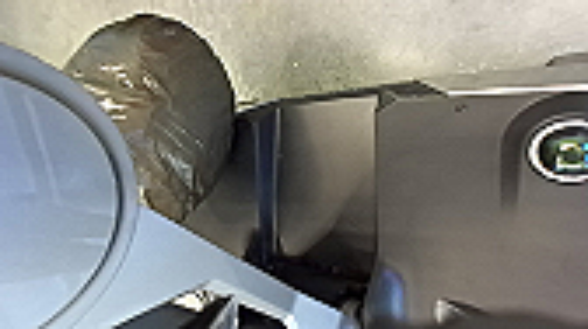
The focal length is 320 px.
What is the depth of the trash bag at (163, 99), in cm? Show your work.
Real size ≈ 22.6 cm
Edge pixels: (116, 23), (213, 181)
Apparent size = √((213 − 116)² + (181 − 23)²) = 185 px
Depth = focal length × real size ÷ apparent size = 320 × 22.6 ÷ 185 = 39.1 cm
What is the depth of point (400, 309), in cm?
35.7
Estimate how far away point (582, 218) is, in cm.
26.5
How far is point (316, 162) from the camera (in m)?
0.473
